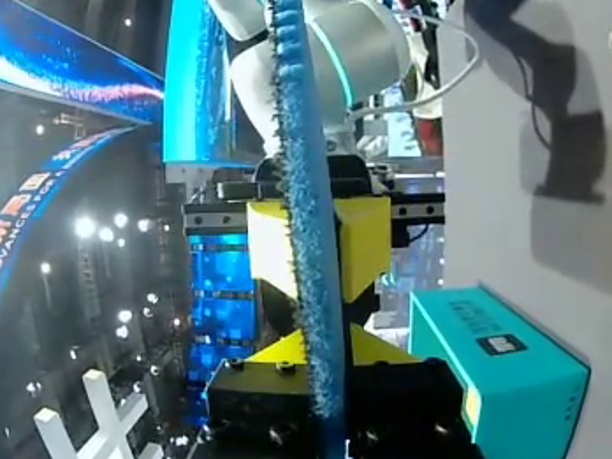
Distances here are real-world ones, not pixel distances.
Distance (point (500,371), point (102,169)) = 5.64 metres
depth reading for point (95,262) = 4.84 metres
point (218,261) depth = 6.58 metres
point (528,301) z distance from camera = 0.46 metres
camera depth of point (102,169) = 4.87 metres
